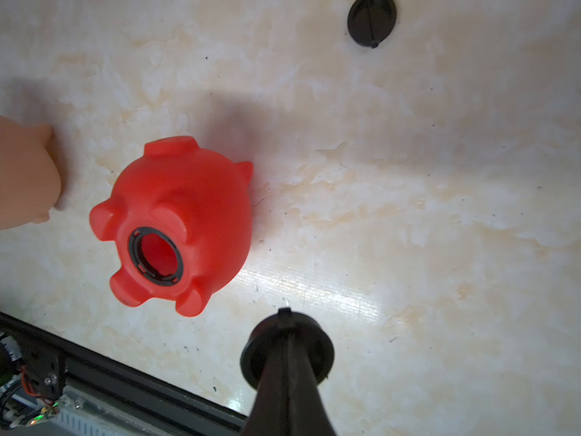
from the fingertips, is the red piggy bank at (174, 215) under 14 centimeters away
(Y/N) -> Y.
